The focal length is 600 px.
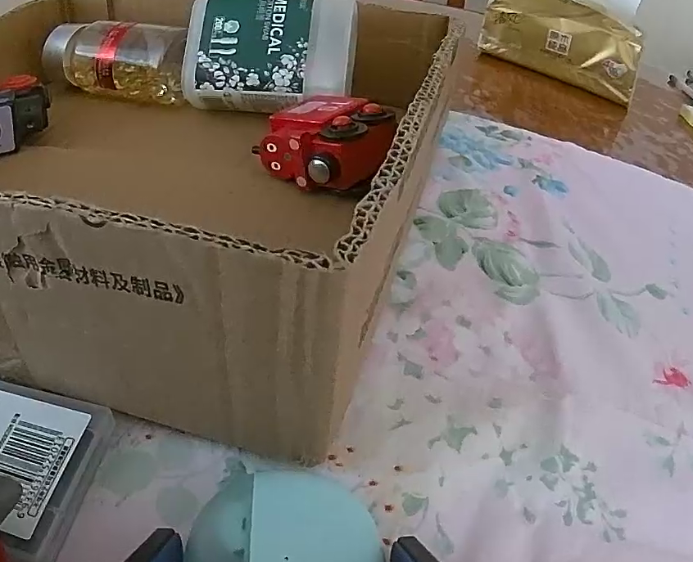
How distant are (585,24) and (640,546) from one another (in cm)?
40.7

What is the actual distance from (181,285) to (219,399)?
38 millimetres

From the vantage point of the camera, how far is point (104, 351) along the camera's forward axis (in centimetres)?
15.4

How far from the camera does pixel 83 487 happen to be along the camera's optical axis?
0.157 m

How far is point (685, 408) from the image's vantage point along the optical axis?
0.687ft

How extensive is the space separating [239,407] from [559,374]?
0.398ft

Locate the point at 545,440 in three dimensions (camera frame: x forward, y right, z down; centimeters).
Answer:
(19.0, 6.7, 5.0)

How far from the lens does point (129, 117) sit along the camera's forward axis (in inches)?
12.10

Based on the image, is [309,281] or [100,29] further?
[100,29]

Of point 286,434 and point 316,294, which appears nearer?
point 316,294

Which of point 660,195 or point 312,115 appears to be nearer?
point 312,115

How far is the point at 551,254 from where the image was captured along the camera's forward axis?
0.270 m

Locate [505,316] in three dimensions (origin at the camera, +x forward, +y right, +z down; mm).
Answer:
(233, 62, 12)

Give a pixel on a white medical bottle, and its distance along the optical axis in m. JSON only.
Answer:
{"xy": [270, 54], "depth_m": 0.288}

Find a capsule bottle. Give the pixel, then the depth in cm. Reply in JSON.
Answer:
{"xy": [115, 60], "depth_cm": 29.8}

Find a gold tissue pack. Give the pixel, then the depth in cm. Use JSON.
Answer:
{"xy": [559, 40], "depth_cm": 44.2}

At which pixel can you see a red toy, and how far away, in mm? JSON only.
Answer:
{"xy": [324, 143], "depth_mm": 230}

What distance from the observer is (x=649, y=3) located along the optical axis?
1.068 m

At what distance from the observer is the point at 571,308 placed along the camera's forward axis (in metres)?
0.243

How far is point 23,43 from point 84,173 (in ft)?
0.460

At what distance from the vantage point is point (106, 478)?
163 millimetres
